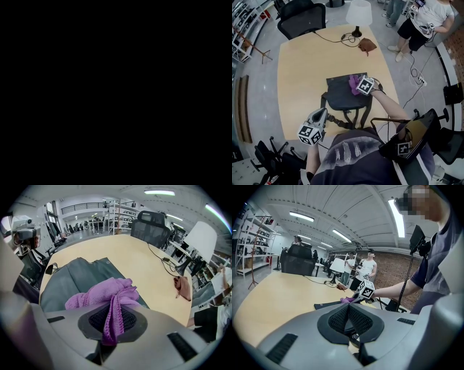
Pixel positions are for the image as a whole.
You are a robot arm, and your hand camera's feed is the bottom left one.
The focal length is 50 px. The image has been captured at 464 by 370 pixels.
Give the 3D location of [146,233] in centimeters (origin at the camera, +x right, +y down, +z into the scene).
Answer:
(39.2, -52.9, 53.0)

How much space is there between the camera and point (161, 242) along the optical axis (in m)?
0.46

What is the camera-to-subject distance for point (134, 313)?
0.06 metres

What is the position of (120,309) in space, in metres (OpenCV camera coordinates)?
(0.009, 0.057, 0.084)

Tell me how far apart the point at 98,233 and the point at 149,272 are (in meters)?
4.08

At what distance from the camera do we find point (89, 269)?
180 mm

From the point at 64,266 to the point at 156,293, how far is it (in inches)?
14.83

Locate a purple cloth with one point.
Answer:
[103, 292]

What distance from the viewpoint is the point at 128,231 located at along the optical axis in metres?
3.21

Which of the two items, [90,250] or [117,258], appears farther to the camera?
[90,250]

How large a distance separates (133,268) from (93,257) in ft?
0.72

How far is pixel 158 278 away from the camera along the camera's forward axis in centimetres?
21.4

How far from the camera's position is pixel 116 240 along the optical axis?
0.51 meters

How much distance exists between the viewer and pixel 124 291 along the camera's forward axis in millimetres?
106

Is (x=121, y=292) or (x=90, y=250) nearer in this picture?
(x=121, y=292)

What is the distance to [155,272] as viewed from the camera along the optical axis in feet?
0.79

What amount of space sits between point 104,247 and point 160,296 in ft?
1.46

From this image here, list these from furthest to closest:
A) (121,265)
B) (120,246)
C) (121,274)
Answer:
(120,246)
(121,265)
(121,274)
